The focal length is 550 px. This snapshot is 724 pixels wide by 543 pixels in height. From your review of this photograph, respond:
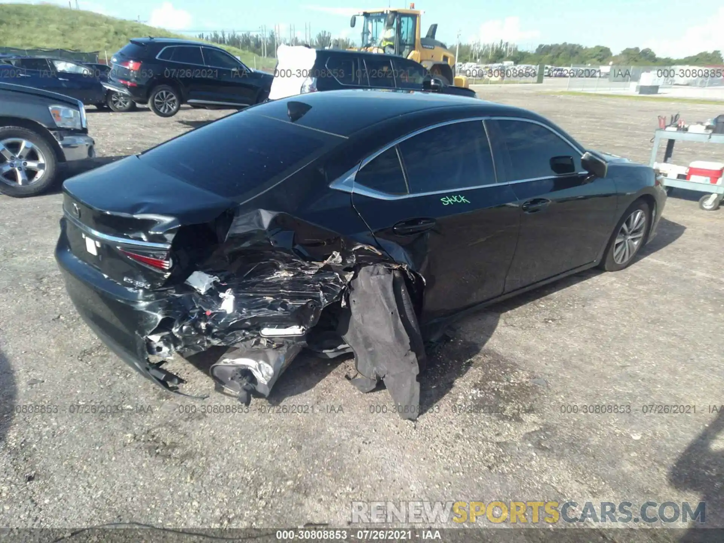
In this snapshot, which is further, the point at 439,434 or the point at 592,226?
the point at 592,226

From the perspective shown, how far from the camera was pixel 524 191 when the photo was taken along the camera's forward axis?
4.07 m

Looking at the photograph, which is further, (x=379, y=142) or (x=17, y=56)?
(x=17, y=56)

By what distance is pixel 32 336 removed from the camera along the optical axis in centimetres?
378

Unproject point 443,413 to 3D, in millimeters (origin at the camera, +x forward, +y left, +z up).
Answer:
(3223, -478, -836)

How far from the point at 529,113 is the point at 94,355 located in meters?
3.67

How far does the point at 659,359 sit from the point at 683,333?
22.3 inches

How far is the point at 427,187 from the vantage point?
3.56 metres

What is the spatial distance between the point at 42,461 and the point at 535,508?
2425 millimetres

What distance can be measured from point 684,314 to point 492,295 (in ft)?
5.93

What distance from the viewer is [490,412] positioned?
3254mm

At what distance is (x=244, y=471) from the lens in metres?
2.73

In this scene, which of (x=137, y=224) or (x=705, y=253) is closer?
(x=137, y=224)

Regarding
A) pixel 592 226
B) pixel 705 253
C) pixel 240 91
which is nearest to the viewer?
pixel 592 226

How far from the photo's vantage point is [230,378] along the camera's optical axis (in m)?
3.16

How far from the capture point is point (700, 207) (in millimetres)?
7973

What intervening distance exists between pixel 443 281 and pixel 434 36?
64.6ft

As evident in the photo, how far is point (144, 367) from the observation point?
9.82ft

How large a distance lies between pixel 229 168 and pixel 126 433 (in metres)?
1.60

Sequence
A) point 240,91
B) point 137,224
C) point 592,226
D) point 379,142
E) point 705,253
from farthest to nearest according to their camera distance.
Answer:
point 240,91, point 705,253, point 592,226, point 379,142, point 137,224

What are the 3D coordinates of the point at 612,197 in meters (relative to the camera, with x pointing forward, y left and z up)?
(4.86, -2.22, 0.66)

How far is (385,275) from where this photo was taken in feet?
10.5

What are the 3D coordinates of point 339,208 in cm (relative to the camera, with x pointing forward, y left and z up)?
(317, 13, 37)
